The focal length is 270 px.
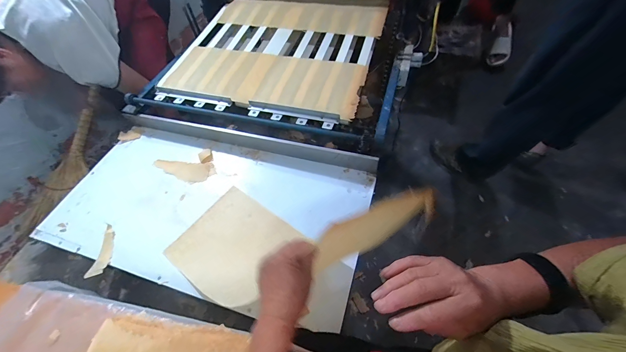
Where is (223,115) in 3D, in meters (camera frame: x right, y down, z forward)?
(-0.287, -0.195, 0.869)

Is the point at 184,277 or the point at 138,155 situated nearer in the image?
the point at 184,277

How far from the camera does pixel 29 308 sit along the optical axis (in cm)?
53.4

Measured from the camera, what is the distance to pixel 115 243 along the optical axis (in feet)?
2.436

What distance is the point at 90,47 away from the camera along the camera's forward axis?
92.8 centimetres

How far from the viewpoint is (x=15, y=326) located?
20.04 inches

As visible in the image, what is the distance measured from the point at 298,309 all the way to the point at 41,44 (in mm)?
1153

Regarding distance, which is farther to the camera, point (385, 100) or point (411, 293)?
point (385, 100)

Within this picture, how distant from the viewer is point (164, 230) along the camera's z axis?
0.757m

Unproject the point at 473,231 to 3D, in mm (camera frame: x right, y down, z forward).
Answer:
(647, 222, 1089)

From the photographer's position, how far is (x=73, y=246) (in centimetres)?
76.4

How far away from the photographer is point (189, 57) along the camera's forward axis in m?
1.029

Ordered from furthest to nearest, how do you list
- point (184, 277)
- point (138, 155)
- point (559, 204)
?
point (559, 204) > point (138, 155) > point (184, 277)

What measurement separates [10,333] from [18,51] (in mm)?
824

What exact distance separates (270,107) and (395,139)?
734mm

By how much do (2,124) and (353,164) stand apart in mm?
1313

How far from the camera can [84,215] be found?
0.814 m

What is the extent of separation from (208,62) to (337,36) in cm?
52.3

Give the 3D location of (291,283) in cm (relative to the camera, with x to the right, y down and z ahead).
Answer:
(-2.5, 12.6, 31.5)

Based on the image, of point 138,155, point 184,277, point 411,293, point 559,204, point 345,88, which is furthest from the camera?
point 559,204

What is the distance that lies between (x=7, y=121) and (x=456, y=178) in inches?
70.83

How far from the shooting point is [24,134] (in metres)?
1.075

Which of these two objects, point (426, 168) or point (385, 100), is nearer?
point (385, 100)
